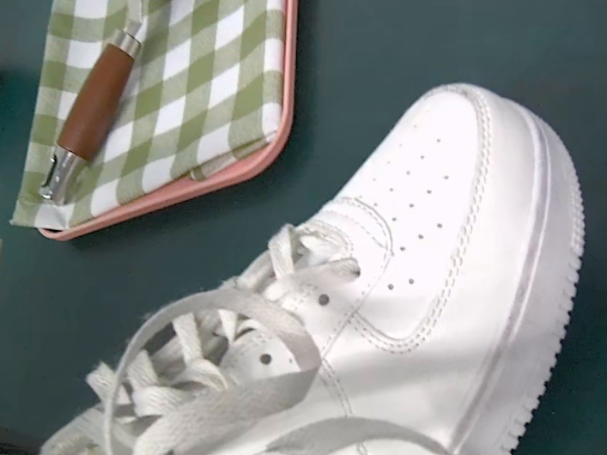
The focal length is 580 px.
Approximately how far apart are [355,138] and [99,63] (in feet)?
0.702

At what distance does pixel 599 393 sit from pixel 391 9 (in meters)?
0.240

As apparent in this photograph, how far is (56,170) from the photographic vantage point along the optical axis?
1.413 ft

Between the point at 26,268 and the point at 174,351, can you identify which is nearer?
the point at 174,351

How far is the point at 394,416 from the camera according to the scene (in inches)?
7.10

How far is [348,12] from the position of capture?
0.379 m

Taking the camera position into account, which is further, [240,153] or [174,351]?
[240,153]

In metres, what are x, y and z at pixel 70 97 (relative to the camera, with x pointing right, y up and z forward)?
(-0.175, 0.088, 0.480)

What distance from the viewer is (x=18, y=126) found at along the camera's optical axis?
54.4cm

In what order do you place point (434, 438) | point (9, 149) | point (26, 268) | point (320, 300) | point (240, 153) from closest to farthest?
point (434, 438) < point (320, 300) < point (240, 153) < point (26, 268) < point (9, 149)

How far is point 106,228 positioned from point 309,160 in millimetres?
164

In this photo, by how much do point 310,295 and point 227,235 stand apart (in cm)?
16.1

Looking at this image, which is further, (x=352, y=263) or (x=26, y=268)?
(x=26, y=268)

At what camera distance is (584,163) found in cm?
25.3

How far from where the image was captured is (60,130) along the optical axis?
43.3 centimetres

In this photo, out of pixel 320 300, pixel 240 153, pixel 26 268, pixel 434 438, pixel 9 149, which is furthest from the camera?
pixel 9 149

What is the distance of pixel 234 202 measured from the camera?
14.23 inches

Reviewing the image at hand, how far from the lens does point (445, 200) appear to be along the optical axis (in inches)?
7.80

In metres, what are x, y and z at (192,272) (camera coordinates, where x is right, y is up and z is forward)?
(-0.065, -0.027, 0.355)

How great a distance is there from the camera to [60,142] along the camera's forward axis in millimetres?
428

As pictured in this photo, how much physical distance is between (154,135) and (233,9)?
0.094m

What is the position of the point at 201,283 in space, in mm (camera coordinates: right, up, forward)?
(-58, -33, 348)

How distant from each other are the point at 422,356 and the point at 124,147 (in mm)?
302
